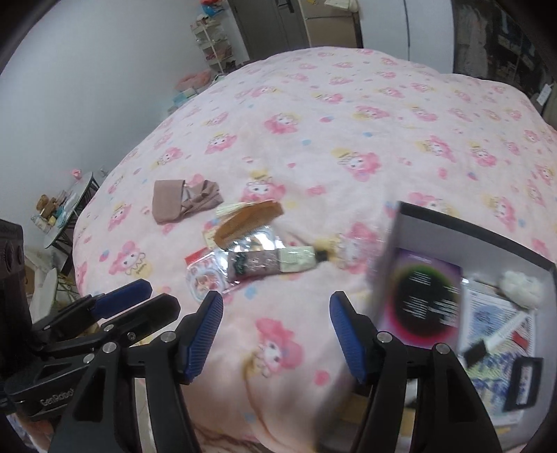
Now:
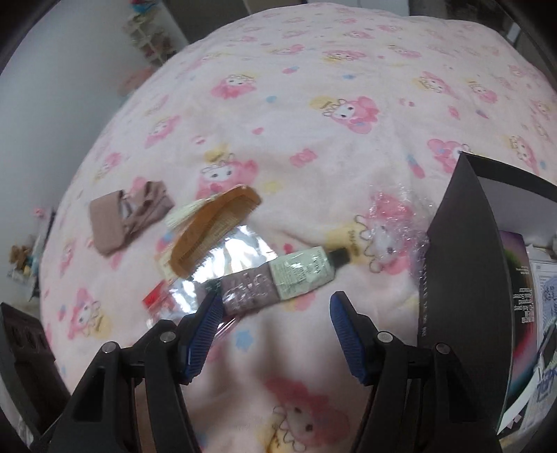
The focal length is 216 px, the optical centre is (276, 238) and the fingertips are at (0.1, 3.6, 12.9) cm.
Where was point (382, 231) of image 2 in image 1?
[352, 245]
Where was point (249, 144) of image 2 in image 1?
[283, 173]
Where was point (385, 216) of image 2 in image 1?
[356, 237]
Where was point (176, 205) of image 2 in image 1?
[224, 201]
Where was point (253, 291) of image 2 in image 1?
[265, 263]
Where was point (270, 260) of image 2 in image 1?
[280, 248]
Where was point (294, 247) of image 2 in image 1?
[296, 244]
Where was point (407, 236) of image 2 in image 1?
[368, 252]
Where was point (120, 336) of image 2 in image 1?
[158, 281]
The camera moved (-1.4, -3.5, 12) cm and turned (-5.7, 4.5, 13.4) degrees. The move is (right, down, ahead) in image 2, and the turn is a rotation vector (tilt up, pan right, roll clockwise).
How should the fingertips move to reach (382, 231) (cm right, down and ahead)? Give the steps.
Match in image 1: (352, 245)
Lens distortion: too large to triangulate
Depth by eye ≈ 17.5 cm
Right of the camera ≈ 9.5 cm
Down from the camera ≈ -0.6 cm
Offset = (right, down, depth) − fingertips = (9.5, -0.6, 17.5) − (0.1, 3.6, 12.9) = (9.4, -4.2, 4.6) cm
Between the fingers? no
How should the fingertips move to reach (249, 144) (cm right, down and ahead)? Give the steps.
Match in image 1: (283, 173)
Lens distortion: small
Corrected for the turn = (283, 173) rotated by (5.7, -4.5, -13.4) degrees = (248, 151)
Shift in y = 151 − 144 = 7 px, too small to triangulate
Depth by eye ≈ 25.9 cm
Right of the camera ≈ -3.5 cm
Down from the camera ≈ -12.2 cm
Offset = (right, down, depth) − fingertips = (-3.5, -12.2, 25.9) − (0.1, 3.6, 12.9) = (-3.6, -15.8, 13.0) cm
Between the fingers? no
